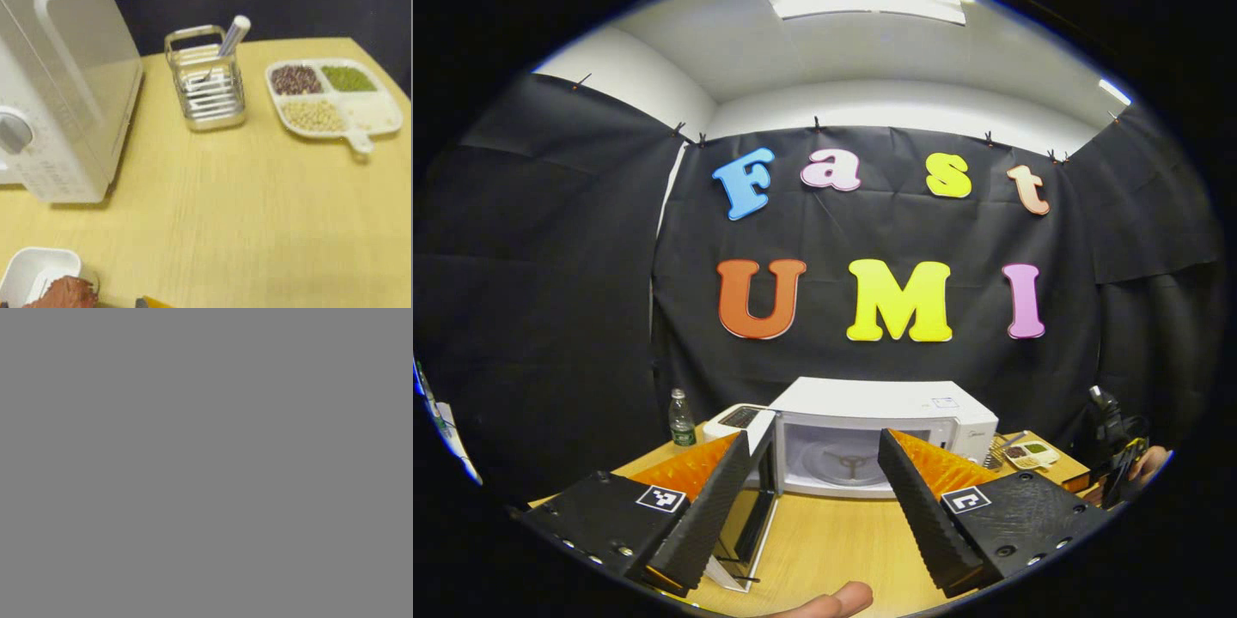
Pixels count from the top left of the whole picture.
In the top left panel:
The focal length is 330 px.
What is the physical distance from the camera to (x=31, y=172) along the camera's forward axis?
0.261 metres

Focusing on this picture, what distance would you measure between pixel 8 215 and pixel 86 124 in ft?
0.567

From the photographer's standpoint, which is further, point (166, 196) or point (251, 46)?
point (251, 46)

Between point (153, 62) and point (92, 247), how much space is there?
38.3 cm

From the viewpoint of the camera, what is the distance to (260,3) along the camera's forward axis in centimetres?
53.5

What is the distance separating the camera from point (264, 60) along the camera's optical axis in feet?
1.576

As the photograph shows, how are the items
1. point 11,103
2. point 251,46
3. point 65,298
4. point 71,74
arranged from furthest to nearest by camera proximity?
point 251,46 > point 71,74 > point 11,103 > point 65,298

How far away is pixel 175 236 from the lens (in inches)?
10.92

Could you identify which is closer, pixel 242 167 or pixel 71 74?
pixel 71 74

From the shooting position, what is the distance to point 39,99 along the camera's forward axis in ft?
0.674

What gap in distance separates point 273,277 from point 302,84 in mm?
266

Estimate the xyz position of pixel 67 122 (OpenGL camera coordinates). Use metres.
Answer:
(-0.111, 0.031, -0.241)

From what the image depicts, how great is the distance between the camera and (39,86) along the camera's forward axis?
8.13 inches

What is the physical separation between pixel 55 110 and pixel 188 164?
160mm

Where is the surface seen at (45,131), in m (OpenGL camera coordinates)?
(-0.122, 0.022, -0.222)

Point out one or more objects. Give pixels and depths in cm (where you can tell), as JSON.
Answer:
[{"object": "utensil", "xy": [206, 80], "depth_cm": 41.1}, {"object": "small white dish", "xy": [34, 293]}, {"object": "microwave", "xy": [34, 76], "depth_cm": 20.0}]

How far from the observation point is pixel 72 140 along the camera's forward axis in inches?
9.72

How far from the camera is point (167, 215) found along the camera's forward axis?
0.970 ft
